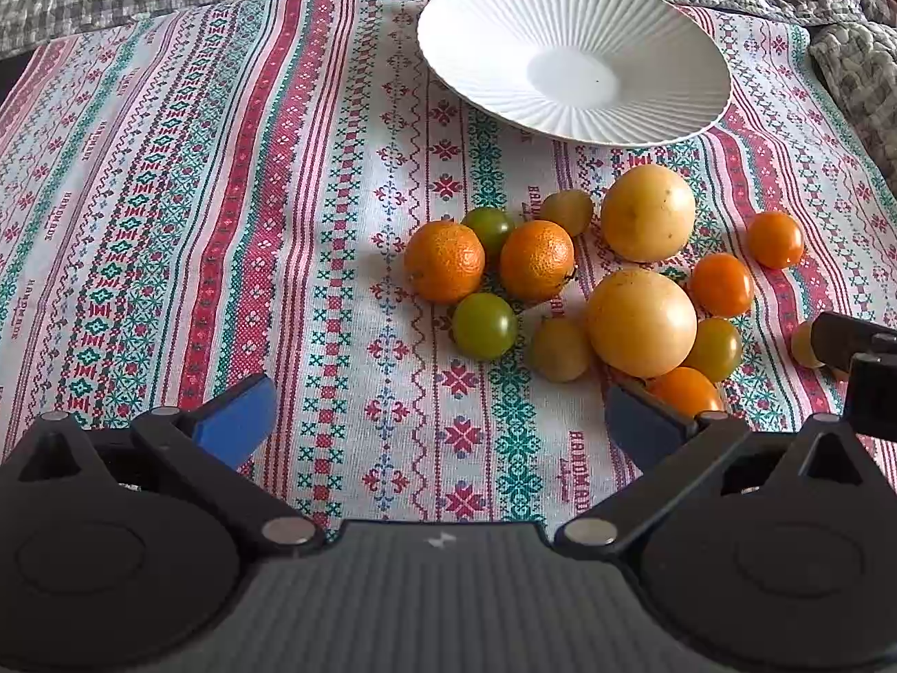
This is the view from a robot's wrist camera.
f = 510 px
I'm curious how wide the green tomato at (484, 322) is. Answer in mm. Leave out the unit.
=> 28
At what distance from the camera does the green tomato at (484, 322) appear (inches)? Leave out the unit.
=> 8.5
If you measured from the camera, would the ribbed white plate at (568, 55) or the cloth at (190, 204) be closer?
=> cloth
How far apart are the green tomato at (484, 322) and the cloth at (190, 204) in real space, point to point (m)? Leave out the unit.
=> 0.186
